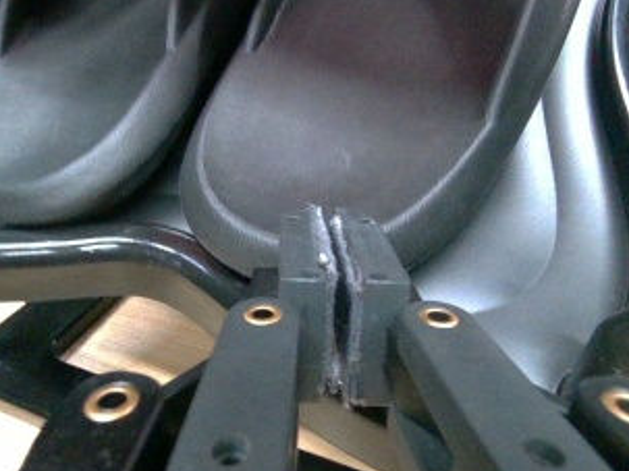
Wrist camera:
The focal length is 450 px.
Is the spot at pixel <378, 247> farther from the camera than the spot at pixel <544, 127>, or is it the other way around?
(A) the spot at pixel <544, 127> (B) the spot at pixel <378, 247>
(A)
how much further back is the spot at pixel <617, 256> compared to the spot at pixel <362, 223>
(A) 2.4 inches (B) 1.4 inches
(B)
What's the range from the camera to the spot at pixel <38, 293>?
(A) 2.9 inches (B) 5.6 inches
(B)
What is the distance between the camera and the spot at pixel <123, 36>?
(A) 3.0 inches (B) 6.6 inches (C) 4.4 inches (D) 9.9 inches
(B)
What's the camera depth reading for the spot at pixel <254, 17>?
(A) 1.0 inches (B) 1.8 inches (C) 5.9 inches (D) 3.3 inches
(C)
